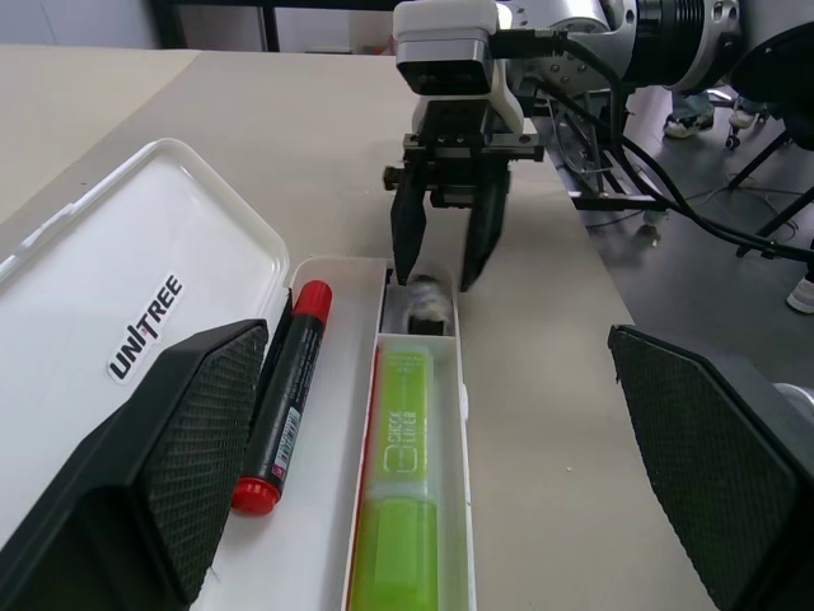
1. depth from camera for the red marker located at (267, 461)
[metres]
0.177 m.
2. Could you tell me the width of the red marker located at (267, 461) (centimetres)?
1.6 cm.
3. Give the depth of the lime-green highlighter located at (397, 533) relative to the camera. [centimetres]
16.5 cm.
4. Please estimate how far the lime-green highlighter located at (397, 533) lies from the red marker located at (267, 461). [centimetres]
5.2 cm.
